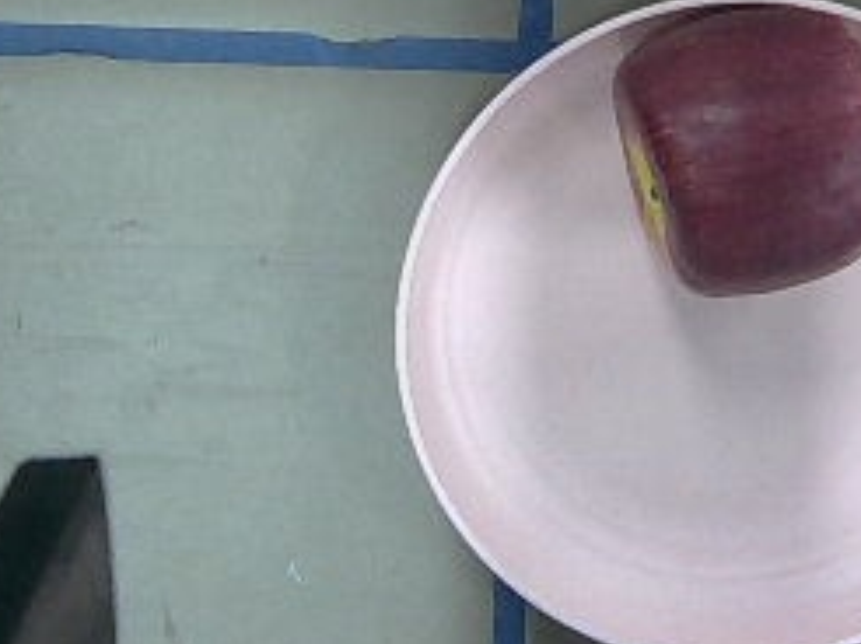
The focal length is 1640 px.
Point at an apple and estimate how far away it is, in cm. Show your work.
Pixel: (750, 113)
Endpoints: (721, 10), (799, 282)
Size in pixels = √((799 − 721)² + (282 − 10)²) = 283 px
True size ≈ 7.4 cm
Depth = focal length × true size ÷ size in pixels = 1640 × 7.4 ÷ 283 = 42.9 cm
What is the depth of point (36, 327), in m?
0.494
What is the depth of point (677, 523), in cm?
49.9
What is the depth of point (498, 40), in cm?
48.4
